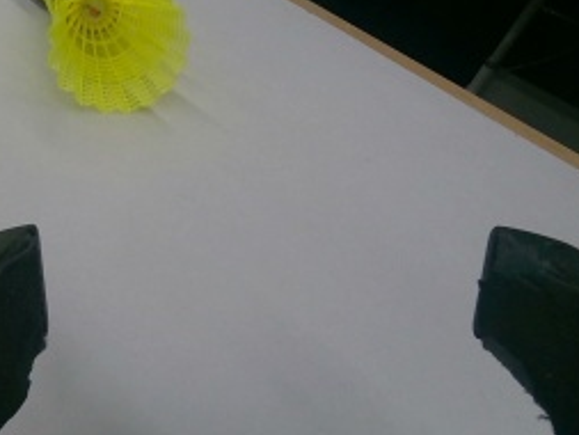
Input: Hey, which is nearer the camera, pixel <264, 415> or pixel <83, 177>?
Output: Pixel <264, 415>
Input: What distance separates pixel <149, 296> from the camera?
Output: 0.162 metres
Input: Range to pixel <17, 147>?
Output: 0.187 metres
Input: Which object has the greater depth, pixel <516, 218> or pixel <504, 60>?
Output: Pixel <504, 60>
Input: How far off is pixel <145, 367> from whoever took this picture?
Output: 0.143 metres
